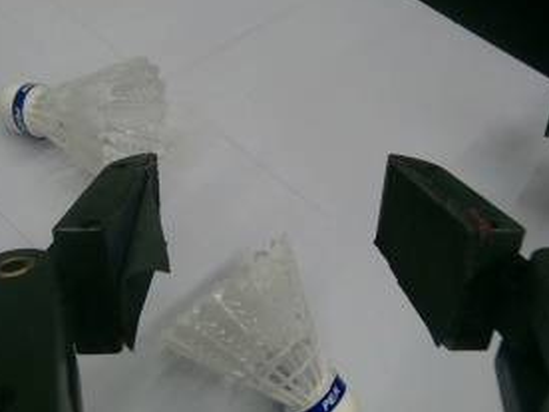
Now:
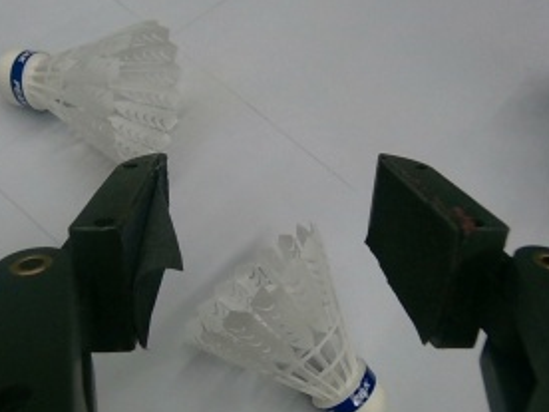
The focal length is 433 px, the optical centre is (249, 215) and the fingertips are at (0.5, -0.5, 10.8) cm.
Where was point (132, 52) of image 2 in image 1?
[124, 88]
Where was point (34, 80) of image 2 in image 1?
[34, 108]
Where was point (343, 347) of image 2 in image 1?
[312, 351]
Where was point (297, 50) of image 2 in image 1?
[277, 96]
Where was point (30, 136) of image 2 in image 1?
[27, 160]
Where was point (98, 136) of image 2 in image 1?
[89, 157]
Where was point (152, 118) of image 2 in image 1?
[140, 148]
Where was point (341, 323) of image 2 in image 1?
[312, 334]
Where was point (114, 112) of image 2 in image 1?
[105, 141]
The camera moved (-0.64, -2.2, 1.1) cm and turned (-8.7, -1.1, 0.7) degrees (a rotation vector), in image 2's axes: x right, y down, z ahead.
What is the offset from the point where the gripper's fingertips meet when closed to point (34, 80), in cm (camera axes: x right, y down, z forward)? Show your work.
Match in image 1: (34, 108)
Lens distortion: small
Corrected for the turn = (34, 108) rotated by (8.7, 1.1, -0.7) degrees = (32, 39)
Disparity in y = 39 - 80 = -41 px
Pixels from centre = 39 - 215 = -176 px
Depth = (focal length · move down - pixels from centre · move ahead) / disparity = (433 · (-2.2) - (-176) · 1.1) / (-41) = (-952.6 - (-193.6)) / (-41) = -759 / (-41) = 18.5 cm
Right of the camera = (x - centre x) · depth / focal length = (34 - 249) · 18.5 / 433 = -9.2 cm
Down from the camera = (y - centre y) · depth / focal length = (80 - 215) · 18.5 / 433 = -5.8 cm
Offset = (right, down, depth) - fingertips = (-9.2, -5.8, 18.5) - (0.5, -0.5, 10.8) = (-9.7, -5.3, 7.7) cm
Between the fingers? no
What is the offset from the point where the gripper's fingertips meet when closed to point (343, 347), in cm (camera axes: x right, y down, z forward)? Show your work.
Match in image 1: (312, 351)
Lens distortion: small
Corrected for the turn = (312, 351) rotated by (8.7, 1.1, -0.7) degrees = (319, 281)
Disparity in y = 281 - 347 = -66 px
Pixels from centre = 281 - 215 = 66 px
Depth = (focal length · move down - pixels from centre · move ahead) / disparity = (433 · (-2.2) - 66 · 1.1) / (-66) = (-952.6 - 72.6) / (-66) = -1025.2 / (-66) = 15.5 cm
Right of the camera = (x - centre x) · depth / focal length = (343 - 249) · 15.5 / 433 = 3.4 cm
Down from the camera = (y - centre y) · depth / focal length = (347 - 215) · 15.5 / 433 = 4.7 cm
Offset = (right, down, depth) - fingertips = (3.4, 4.7, 15.5) - (0.5, -0.5, 10.8) = (2.9, 5.2, 4.7) cm
Between the fingers? no
